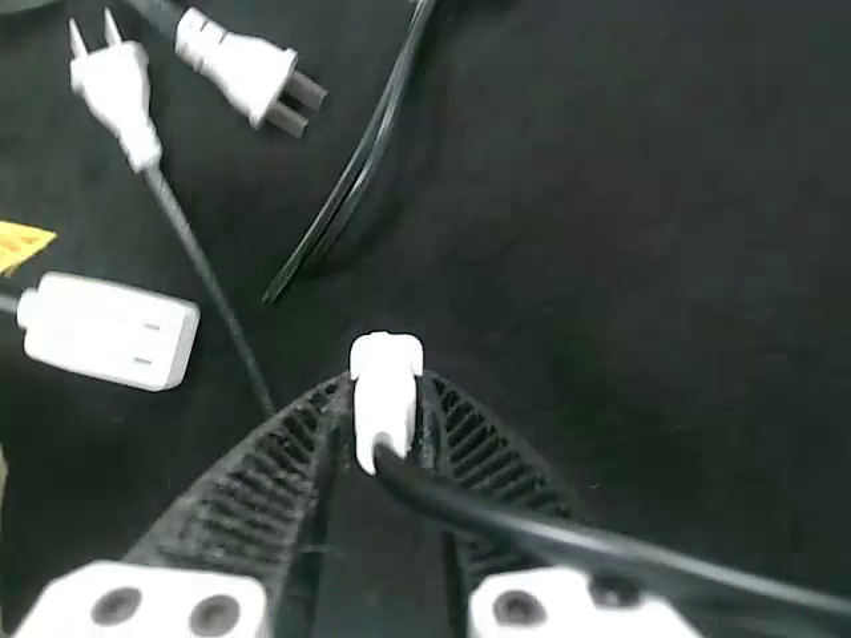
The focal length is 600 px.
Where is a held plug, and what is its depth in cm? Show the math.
Position in the image: (382, 425)
Opposite edges: (354, 403), (416, 403)
Size in the image = 416 − 354 = 62 px
Real size ≈ 1.3 cm
Distance = focal length × real size / size in the image = 600 × 1.3 / 62 = 12.6 cm
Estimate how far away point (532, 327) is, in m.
0.22
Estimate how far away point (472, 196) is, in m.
0.22
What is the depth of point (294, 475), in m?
0.10
